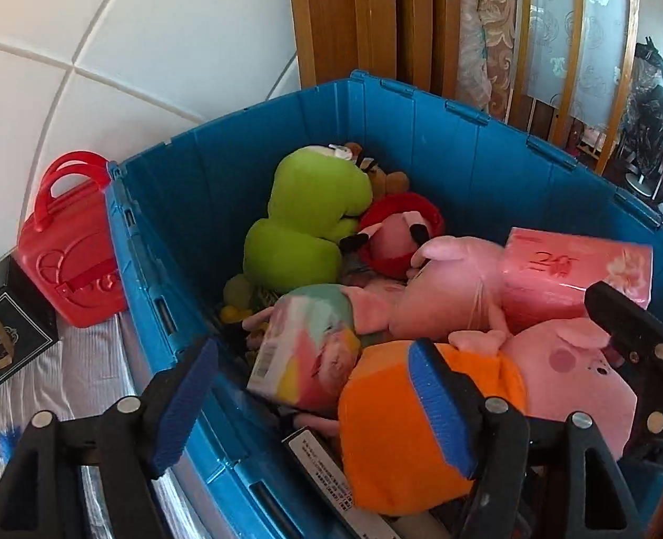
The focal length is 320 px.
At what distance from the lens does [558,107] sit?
0.915 metres

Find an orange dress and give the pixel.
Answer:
[421,421]

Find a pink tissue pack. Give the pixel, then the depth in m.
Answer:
(574, 268), 0.157 m

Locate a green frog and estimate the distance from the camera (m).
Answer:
(305, 214), 0.395 m

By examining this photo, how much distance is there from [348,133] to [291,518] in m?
0.530

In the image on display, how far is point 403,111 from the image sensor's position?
0.414 m

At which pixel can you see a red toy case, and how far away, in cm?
(68, 246), 37.8 cm

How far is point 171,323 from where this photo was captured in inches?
6.34

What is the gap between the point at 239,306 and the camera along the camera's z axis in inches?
18.60

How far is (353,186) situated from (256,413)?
12.04 inches

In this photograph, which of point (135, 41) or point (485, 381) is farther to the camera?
point (135, 41)

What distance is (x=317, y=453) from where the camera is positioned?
6.43 inches

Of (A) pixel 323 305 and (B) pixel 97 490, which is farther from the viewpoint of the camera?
(B) pixel 97 490

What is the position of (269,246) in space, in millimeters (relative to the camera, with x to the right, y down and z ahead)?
(-76, -28, 391)

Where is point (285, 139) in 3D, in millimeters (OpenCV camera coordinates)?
(-67, -193, 454)

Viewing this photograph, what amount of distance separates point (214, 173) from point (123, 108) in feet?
0.900

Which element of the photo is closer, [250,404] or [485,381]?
[485,381]

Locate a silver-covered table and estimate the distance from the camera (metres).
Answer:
(48, 404), 0.383 metres

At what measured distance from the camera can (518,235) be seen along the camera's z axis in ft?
0.610

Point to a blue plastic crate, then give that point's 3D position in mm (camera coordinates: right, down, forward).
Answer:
(442,147), at (149, -160, 394)

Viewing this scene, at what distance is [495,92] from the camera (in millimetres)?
882

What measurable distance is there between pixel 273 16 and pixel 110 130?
1.328ft

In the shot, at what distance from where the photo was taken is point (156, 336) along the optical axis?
161 millimetres
